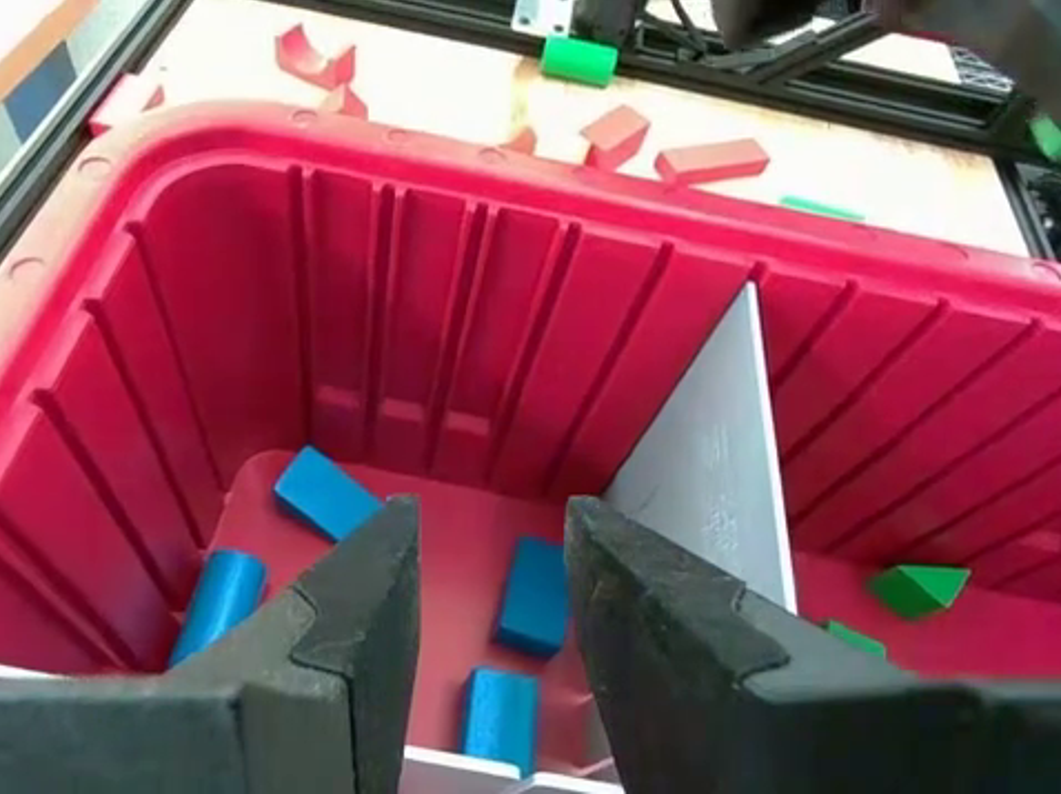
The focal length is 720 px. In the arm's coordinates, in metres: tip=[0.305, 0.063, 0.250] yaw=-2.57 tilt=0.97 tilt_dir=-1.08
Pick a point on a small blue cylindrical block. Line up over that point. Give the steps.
Small blue cylindrical block: at (231, 579)
Spot straight below the gripper: (389, 771)
Gap right in the picture ≈ -0.075 m
Gap up in the picture ≈ 0.074 m
Picture right, in the arm's axes = (cos(yaw), sin(yaw)) = (cos(-2.57), sin(-2.57)) = (-0.841, -0.541)
Picture up, in the arm's axes = (-sin(yaw), cos(yaw)) = (0.541, -0.841)
Move = gap right × picture right + gap up × picture up = -0.075 × (-0.841, -0.541) + 0.074 × (0.541, -0.841) = (0.103, -0.022) m
New position = tip + move = (0.305, 0.063) + (0.103, -0.022) = (0.408, 0.041) m
Length of the move = √(0.103² + (-0.022)²) = 0.105 m
Lined up to begin with (within 0.02 m)? 0.105 ≥ 0.02, so no
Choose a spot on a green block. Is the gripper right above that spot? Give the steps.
Green block: at (917, 591)
Spot straight below the gripper: (389, 771)
Gap right in the picture ≈ 0.262 m
Gap up in the picture ≈ 0.081 m
Picture right, in the arm's axes = (cos(yaw), sin(yaw)) = (cos(-2.57), sin(-2.57)) = (-0.841, -0.541)
Picture up, in the arm's axes = (-sin(yaw), cos(yaw)) = (0.541, -0.841)
Move = gap right × picture right + gap up × picture up = 0.262 × (-0.841, -0.541) + 0.081 × (0.541, -0.841) = (-0.177, -0.210) m
New position = tip + move = (0.305, 0.063) + (-0.177, -0.210) = (0.128, -0.147) m
Length of the move = √((-0.177)² + (-0.210)²) = 0.275 m
Lined up (within 0.02 m)? 0.275 ≥ 0.02, so no
